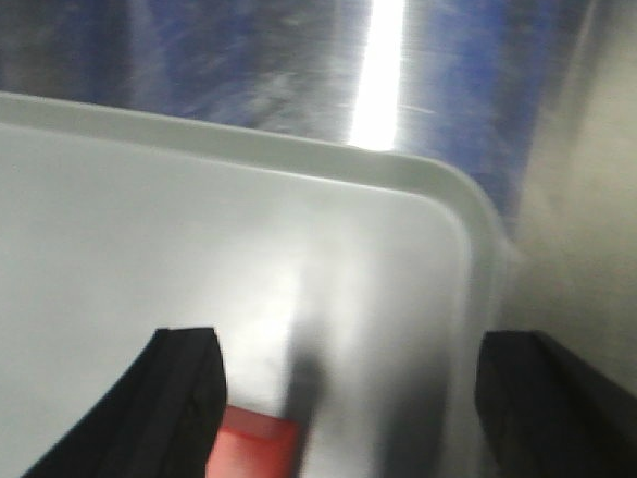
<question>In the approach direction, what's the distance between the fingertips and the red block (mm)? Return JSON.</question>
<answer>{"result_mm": 25}</answer>
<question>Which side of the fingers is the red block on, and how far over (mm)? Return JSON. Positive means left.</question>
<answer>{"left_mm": 26}</answer>
